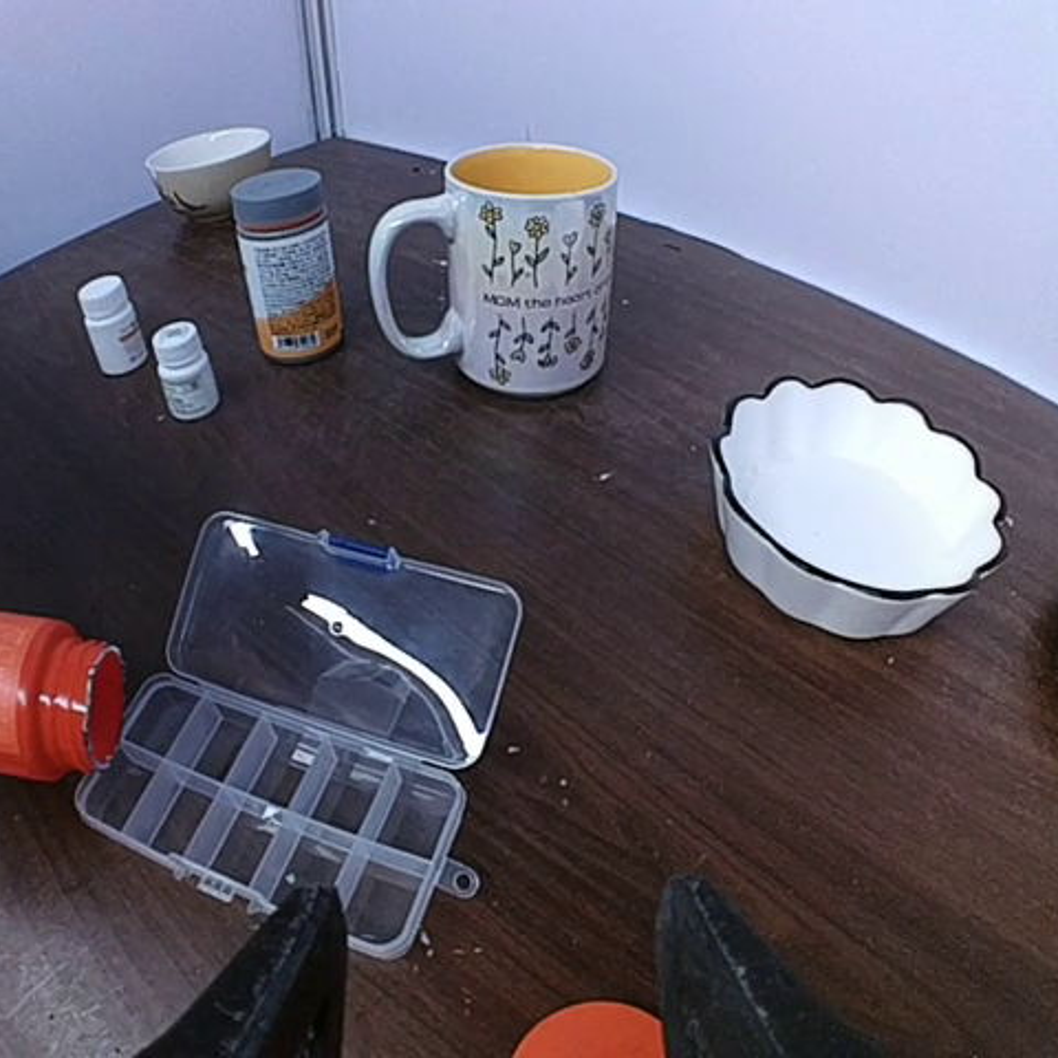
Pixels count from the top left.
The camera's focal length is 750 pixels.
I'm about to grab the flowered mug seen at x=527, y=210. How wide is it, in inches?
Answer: I'd estimate 5 inches.
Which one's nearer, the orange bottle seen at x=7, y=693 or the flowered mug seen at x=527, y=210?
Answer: The orange bottle, I think.
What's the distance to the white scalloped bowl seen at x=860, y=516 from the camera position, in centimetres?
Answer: Estimated at 33 centimetres.
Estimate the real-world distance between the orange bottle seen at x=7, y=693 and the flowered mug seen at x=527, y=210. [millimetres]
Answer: About 284 millimetres.
